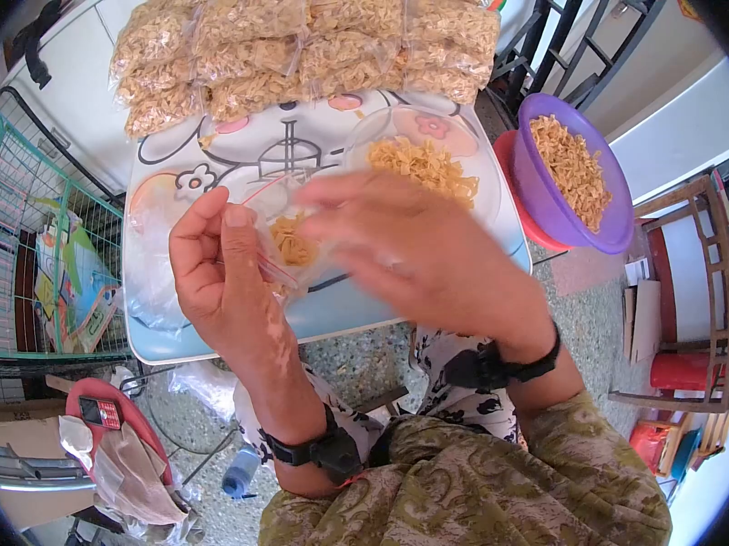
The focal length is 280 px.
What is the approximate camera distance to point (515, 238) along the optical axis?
15.11 inches

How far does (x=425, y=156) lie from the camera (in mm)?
300

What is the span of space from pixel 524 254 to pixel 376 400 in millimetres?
633

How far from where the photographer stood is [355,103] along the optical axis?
377 millimetres

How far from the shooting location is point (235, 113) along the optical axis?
330mm

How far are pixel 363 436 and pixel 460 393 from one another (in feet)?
0.544

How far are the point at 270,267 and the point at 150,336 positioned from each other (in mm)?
234

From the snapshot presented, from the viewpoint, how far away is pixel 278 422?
0.189 meters

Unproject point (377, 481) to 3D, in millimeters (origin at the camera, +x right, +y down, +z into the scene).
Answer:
(14, 210, 225)

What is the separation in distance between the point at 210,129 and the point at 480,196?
1.254ft

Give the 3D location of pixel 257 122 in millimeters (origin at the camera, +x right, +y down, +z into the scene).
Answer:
(-156, -220, 346)

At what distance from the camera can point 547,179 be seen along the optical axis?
368mm

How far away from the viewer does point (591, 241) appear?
36.8cm

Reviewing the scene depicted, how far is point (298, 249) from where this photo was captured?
24.2cm

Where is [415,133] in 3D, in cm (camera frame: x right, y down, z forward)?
(7.8, -21.1, 38.3)

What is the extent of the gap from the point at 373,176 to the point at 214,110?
325 mm

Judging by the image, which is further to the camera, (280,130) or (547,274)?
(547,274)

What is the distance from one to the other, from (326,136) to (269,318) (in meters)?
0.293

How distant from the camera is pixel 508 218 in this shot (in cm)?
38.7
